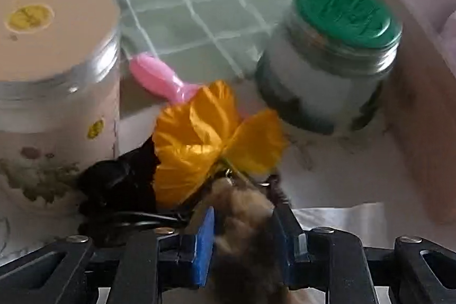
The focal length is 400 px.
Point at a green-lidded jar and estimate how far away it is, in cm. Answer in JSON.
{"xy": [333, 54], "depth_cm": 21.1}
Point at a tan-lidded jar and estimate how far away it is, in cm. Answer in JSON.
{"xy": [38, 65], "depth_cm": 12.6}
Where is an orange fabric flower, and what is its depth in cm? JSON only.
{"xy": [213, 144], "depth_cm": 18.9}
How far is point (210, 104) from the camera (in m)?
0.19
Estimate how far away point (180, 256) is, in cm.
9.5
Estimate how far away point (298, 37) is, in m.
0.22
